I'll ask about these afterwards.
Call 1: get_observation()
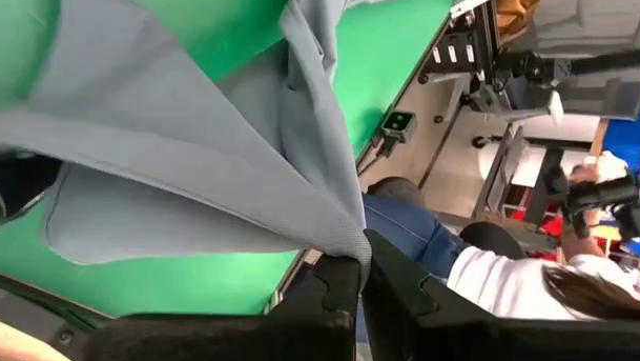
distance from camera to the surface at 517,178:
114.7 inches
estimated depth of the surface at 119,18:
10.2 inches
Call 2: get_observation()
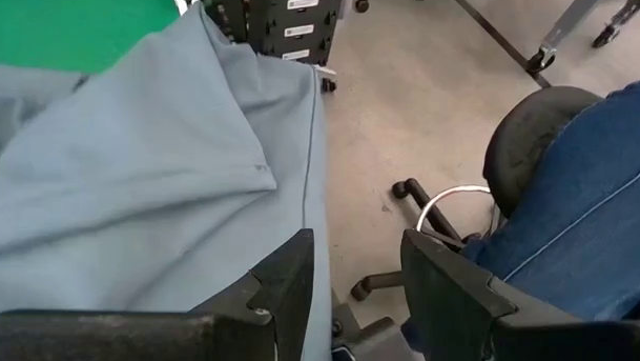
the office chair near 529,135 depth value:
22.8 inches
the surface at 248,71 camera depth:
7.7 inches
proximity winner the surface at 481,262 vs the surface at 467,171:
the surface at 481,262
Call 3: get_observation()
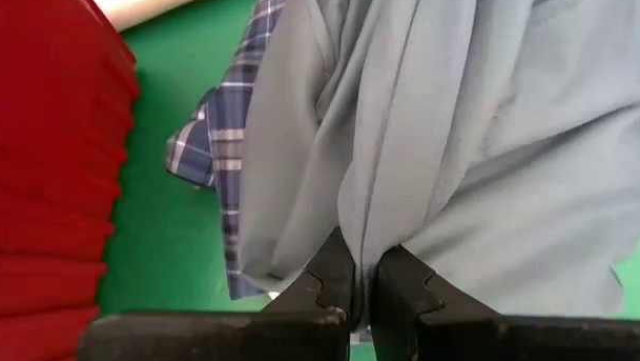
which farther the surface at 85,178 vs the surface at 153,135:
the surface at 153,135
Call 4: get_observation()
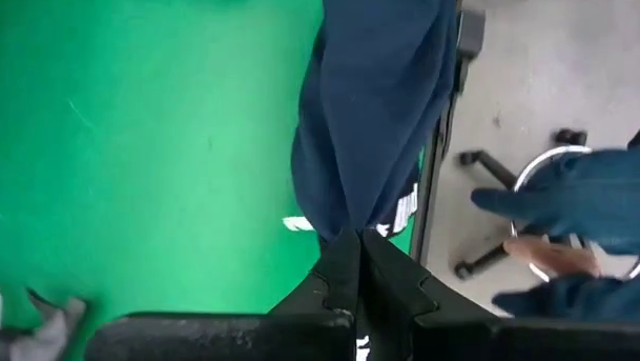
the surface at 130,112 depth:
13.6 inches
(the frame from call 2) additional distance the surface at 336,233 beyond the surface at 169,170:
38.6 inches
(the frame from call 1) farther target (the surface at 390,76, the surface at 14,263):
the surface at 390,76
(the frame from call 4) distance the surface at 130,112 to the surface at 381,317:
14.0 inches
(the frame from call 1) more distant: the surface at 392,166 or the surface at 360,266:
the surface at 392,166
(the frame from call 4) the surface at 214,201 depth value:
13.4 inches
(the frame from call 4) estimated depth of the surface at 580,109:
52.6 inches
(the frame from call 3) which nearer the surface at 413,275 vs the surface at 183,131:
the surface at 413,275
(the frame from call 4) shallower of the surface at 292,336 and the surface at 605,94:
the surface at 292,336
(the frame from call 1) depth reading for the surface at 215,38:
13.1 inches
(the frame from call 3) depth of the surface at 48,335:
8.0 inches
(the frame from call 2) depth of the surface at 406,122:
55.3 inches
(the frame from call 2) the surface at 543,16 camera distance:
77.8 inches
